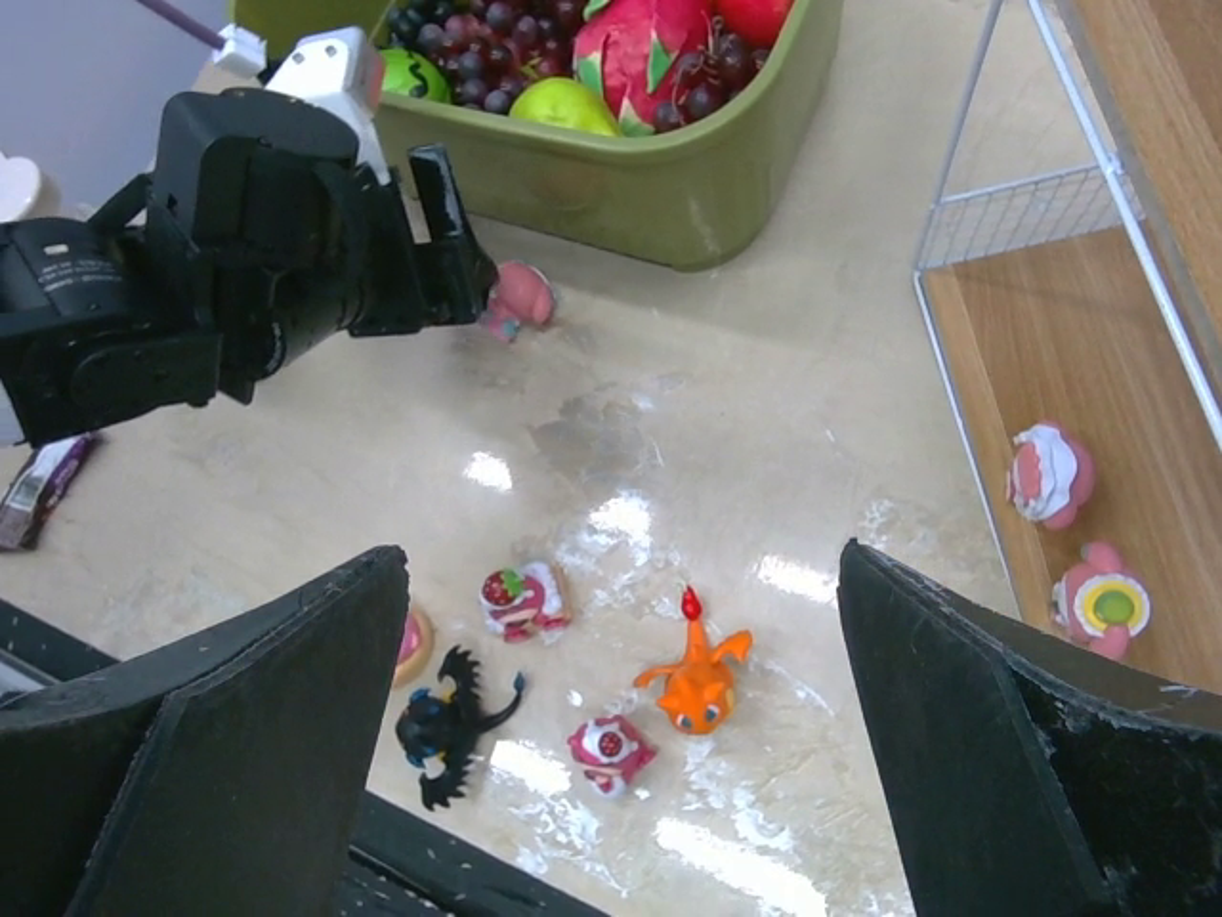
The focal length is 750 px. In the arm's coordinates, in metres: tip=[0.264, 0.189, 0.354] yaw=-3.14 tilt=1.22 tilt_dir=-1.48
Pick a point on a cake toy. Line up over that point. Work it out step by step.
Cake toy: pixel (608, 746)
Spot straight below the gripper: (756, 677)
Gap right in the image ≈ -0.077 m
Gap up in the image ≈ -0.039 m
Image right, in the arm's axes = (cos(yaw), sin(yaw)) = (cos(-3.14), sin(-3.14)) = (-1.000, -0.002)
Image up, in the arm's axes = (-sin(yaw), cos(yaw)) = (0.002, -1.000)
Move = gap right · image right + gap up · image up = -0.077 · (-1.000, -0.002) + (-0.039) · (0.002, -1.000) = (0.077, 0.039) m
New position = tip + move = (0.264, 0.189) + (0.077, 0.039) = (0.341, 0.228) m
Distance to move = √(0.077² + 0.039²) = 0.086 m
Lined up before moving (within 0.02 m)? 0.086 ≥ 0.02, so no
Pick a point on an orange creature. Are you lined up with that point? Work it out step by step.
Orange creature: pixel (697, 696)
Spot straight below the gripper: (756, 677)
Gap right in the image ≈ -0.028 m
Gap up in the image ≈ -0.013 m
Image right, in the arm's axes = (cos(yaw), sin(yaw)) = (cos(-3.14), sin(-3.14)) = (-1.000, -0.002)
Image up, in the arm's axes = (-sin(yaw), cos(yaw)) = (0.002, -1.000)
Move = gap right · image right + gap up · image up = -0.028 · (-1.000, -0.002) + (-0.013) · (0.002, -1.000) = (0.028, 0.013) m
New position = tip + move = (0.264, 0.189) + (0.028, 0.013) = (0.292, 0.202) m
Distance to move = √(0.028² + 0.013²) = 0.031 m
Lined up (within 0.02 m)? 0.031 ≥ 0.02, so no
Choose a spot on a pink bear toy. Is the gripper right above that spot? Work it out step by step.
Pink bear toy: pixel (1100, 606)
Spot straight below the gripper: (756, 677)
Gap right in the image ≈ 0.176 m
Gap up in the image ≈ 0.027 m
Image right, in the arm's axes = (cos(yaw), sin(yaw)) = (cos(-3.14), sin(-3.14)) = (-1.000, -0.002)
Image up, in the arm's axes = (-sin(yaw), cos(yaw)) = (0.002, -1.000)
Move = gap right · image right + gap up · image up = 0.176 · (-1.000, -0.002) + 0.027 · (0.002, -1.000) = (-0.176, -0.027) m
New position = tip + move = (0.264, 0.189) + (-0.176, -0.027) = (0.088, 0.162) m
Distance to move = √((-0.176)² + (-0.027)²) = 0.178 m
Lined up (within 0.02 m)? 0.178 ≥ 0.02, so no
